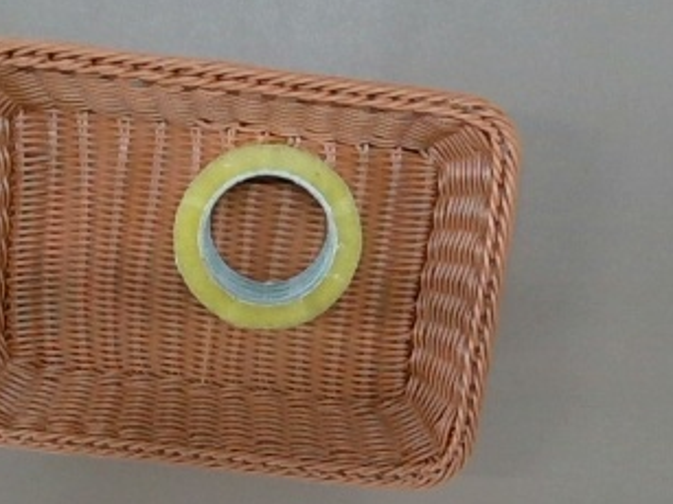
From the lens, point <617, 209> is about 57.8 cm away.
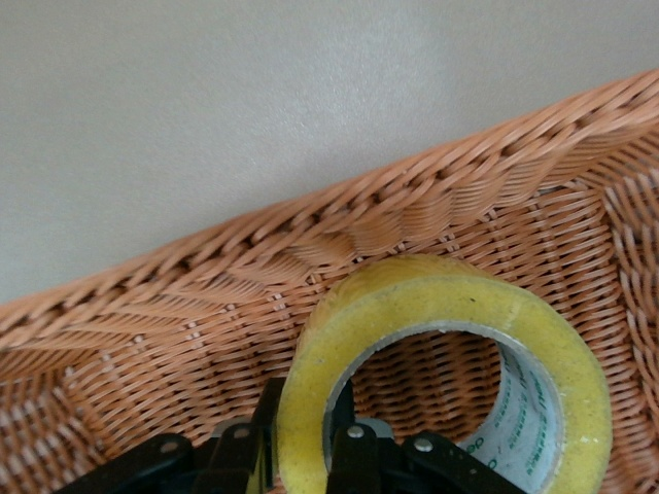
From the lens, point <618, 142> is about 13.9 cm away.
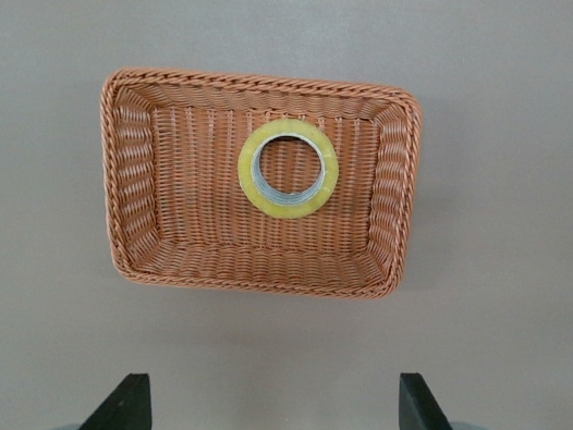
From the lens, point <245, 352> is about 59.1 cm away.
